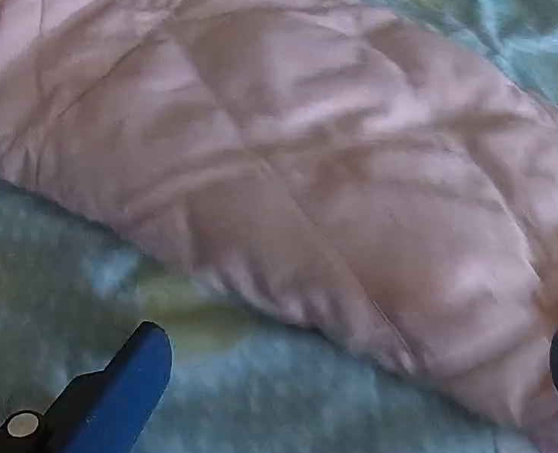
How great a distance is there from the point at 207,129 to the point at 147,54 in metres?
0.04

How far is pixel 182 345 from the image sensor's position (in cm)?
12.9

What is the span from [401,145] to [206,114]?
6.5 cm

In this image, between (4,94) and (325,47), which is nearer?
(4,94)

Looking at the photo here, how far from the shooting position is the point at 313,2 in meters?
0.19

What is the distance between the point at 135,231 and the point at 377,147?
0.08 meters

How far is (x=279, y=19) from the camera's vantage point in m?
0.17

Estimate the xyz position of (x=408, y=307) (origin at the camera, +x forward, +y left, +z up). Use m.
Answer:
(0.118, -0.034, -0.021)

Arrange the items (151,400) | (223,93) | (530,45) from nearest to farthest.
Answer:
(151,400) < (223,93) < (530,45)

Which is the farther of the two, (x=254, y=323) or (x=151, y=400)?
(x=254, y=323)

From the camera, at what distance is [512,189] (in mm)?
157

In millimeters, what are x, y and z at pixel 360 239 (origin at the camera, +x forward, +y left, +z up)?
(123, -22, -4)

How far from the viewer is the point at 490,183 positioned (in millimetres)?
154

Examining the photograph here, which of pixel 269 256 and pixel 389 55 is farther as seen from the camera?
pixel 389 55

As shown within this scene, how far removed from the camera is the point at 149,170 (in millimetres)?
127

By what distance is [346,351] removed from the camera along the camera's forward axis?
13.7 centimetres

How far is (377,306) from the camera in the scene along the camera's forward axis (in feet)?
0.39

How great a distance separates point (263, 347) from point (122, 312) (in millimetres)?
42

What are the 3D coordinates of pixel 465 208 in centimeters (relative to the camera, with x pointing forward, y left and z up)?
(14.3, -6.0, 0.6)

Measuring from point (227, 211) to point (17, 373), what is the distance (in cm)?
7.7

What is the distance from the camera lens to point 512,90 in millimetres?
193

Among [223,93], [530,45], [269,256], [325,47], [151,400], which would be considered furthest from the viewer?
[530,45]
